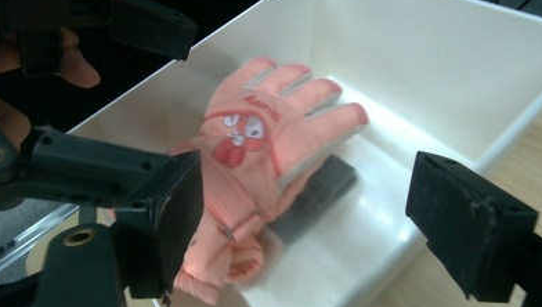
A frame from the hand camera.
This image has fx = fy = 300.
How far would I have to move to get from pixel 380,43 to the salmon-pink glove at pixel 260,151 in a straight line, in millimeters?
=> approximately 172 millimeters
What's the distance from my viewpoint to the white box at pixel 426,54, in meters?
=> approximately 0.253 meters
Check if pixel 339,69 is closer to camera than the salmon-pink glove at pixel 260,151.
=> no
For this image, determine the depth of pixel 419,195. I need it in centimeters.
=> approximately 9.5 centimeters
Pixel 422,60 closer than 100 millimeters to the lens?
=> no
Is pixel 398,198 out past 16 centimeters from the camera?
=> yes
